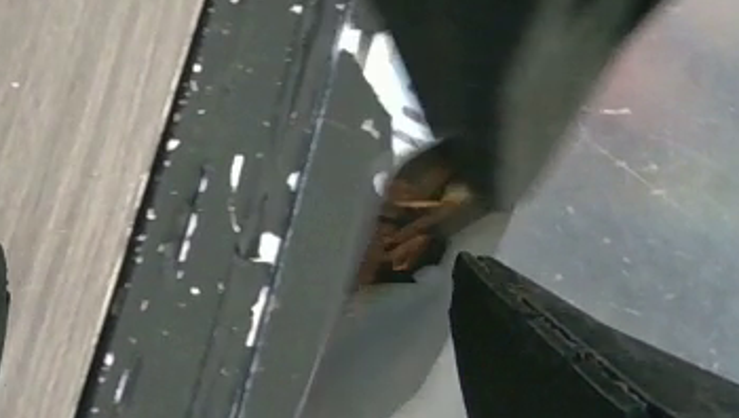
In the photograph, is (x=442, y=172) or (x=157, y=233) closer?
(x=442, y=172)

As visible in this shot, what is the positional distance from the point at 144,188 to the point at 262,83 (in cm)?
6.7

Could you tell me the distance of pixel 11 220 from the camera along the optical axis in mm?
299

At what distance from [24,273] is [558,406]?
0.797ft

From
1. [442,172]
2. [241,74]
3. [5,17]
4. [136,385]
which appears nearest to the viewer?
[442,172]

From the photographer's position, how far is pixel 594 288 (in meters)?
0.496

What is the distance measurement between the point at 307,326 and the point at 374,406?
0.052m

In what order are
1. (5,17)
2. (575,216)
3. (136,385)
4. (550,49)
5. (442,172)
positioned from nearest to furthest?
(550,49)
(442,172)
(5,17)
(136,385)
(575,216)

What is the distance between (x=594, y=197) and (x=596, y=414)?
1.356 feet

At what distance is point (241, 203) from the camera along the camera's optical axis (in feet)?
1.177

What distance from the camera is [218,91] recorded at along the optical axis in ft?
1.150

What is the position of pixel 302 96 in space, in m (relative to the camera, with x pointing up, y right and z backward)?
(0.047, -0.028, -0.376)

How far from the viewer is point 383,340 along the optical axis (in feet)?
1.328

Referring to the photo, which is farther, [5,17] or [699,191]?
[699,191]

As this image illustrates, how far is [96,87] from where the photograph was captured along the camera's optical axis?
1.041 feet

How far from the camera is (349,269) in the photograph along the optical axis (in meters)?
0.392

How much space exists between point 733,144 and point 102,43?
0.406 meters

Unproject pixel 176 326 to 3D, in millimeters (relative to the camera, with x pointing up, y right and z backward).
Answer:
(-44, -74, -342)

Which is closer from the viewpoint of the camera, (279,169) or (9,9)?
(9,9)

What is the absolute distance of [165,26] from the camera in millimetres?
334

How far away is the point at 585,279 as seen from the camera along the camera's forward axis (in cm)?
49.3

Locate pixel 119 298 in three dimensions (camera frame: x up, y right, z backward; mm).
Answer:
(-33, -92, -328)

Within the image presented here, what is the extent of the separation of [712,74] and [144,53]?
369mm
